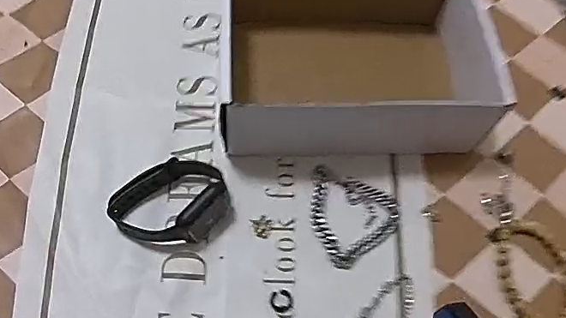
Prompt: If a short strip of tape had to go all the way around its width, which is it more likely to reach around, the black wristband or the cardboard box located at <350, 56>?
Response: The black wristband

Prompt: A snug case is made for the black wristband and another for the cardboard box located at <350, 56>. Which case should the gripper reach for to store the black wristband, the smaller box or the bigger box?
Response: The smaller box

